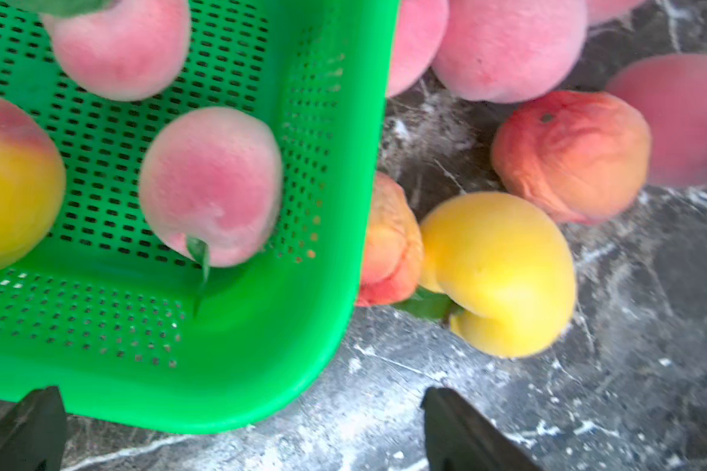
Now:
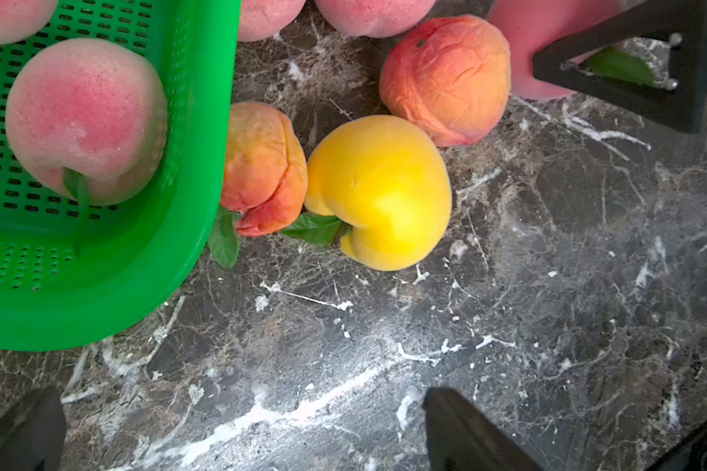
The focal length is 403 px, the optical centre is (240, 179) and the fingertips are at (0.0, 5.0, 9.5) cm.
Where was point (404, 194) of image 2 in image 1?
[533, 289]
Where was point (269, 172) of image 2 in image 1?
[389, 254]
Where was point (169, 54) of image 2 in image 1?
[281, 111]
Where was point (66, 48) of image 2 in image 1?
[203, 122]
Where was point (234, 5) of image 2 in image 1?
[377, 96]
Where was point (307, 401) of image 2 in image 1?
[395, 469]
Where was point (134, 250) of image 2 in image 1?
[258, 326]
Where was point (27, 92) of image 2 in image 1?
[169, 167]
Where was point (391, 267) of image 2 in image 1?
[505, 355]
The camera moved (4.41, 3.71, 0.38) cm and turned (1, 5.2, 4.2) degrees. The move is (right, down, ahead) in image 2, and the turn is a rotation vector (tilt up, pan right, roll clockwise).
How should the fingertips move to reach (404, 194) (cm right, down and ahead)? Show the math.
Match in image 1: (533, 289)
Lens distortion: small
With the camera's turn undone = (533, 289) rotated by (-1, -5.2, -4.2) degrees = (488, 271)
Parallax in x = 488 - 404 = 84 px
Pixels from centre = 488 - 240 = 248 px
Depth = (focal length * move right - pixels from centre * move ahead) / parallax = (403 * 4.41 - 248 * 0.38) / 84 = (1777.23 - 94.24) / 84 = 1682.99 / 84 = 20.0 cm
Right of the camera = (x - centre x) * depth / focal length = (404 - 240) * 20.0 / 403 = 8.1 cm
Down from the camera = (y - centre y) * depth / focal length = (194 - 179) * 20.0 / 403 = 0.7 cm
From the fingertips = (right, down, depth) - fingertips = (8.1, 0.7, 20.0) - (0.0, 5.0, 9.5) = (8.1, -4.3, 10.5) cm
Between the fingers? no
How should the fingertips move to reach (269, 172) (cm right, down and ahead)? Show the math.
Match in image 1: (389, 254)
Lens distortion: small
With the camera's turn undone = (389, 254) rotated by (-1, -5.2, -4.2) degrees = (354, 249)
Parallax in x = 354 - 269 = 85 px
Pixels from centre = 354 - 240 = 114 px
Depth = (focal length * move right - pixels from centre * move ahead) / parallax = (403 * 4.41 - 114 * 0.38) / 85 = (1777.23 - 43.32) / 85 = 1733.91 / 85 = 20.4 cm
Right of the camera = (x - centre x) * depth / focal length = (269 - 240) * 20.4 / 403 = 1.5 cm
Down from the camera = (y - centre y) * depth / focal length = (172 - 179) * 20.4 / 403 = -0.4 cm
From the fingertips = (right, down, depth) - fingertips = (1.5, -0.4, 20.4) - (0.0, 5.0, 9.5) = (1.5, -5.4, 10.9) cm
Between the fingers? no
